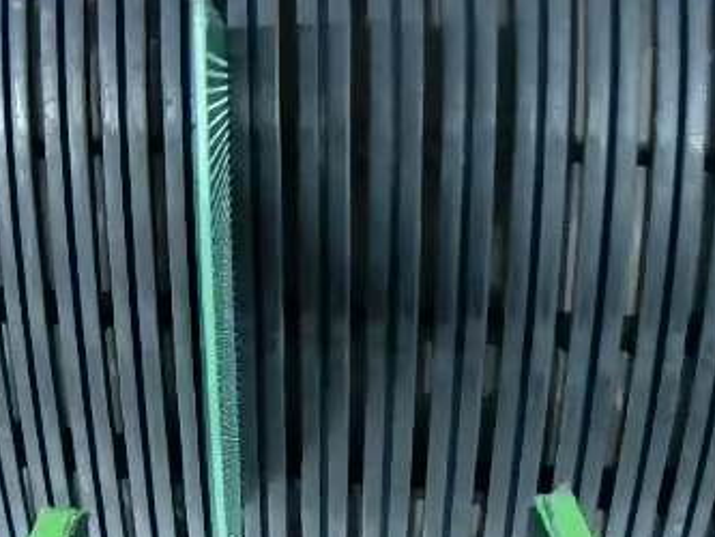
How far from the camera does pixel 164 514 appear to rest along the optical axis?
0.662 ft

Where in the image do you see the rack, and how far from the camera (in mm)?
[593, 250], 171 mm

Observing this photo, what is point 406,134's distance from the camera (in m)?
0.171

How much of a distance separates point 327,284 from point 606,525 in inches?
3.78

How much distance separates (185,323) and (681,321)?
0.119m

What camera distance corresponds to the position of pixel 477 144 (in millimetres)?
169

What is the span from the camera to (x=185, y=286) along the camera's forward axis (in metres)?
0.185

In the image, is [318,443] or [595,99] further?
[318,443]

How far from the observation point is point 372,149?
6.77 inches

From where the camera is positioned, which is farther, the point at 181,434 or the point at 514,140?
the point at 181,434

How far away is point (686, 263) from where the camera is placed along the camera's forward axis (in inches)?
6.65

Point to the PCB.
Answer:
[217,357]

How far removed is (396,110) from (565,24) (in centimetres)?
4.2

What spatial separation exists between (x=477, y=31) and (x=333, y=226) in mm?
55

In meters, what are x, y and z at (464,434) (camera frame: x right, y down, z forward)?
(0.026, 0.040, 0.186)

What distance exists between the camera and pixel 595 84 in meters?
0.163

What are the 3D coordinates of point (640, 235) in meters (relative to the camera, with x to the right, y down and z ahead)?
(0.066, -0.008, 0.173)

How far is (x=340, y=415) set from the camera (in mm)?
188

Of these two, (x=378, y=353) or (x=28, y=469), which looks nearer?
(x=378, y=353)
